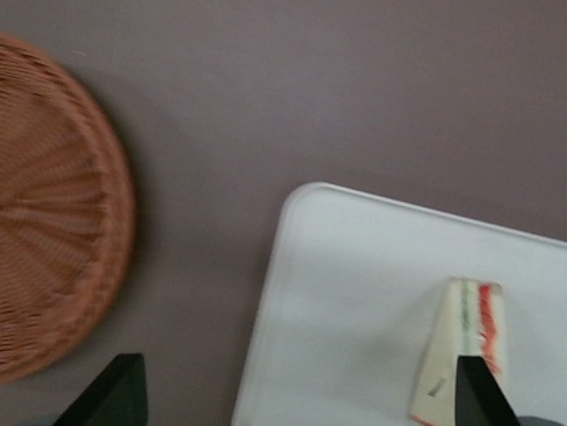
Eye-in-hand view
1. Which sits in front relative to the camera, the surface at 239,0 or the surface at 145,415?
the surface at 145,415
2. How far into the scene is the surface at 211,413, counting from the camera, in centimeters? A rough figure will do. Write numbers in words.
fifty-one centimetres
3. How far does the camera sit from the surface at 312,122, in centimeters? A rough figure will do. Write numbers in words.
forty-eight centimetres
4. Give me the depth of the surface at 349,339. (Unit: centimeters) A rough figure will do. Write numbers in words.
forty-nine centimetres
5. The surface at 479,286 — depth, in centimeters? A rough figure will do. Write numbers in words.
forty-eight centimetres
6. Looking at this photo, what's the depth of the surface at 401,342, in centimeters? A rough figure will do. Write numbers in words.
forty-nine centimetres
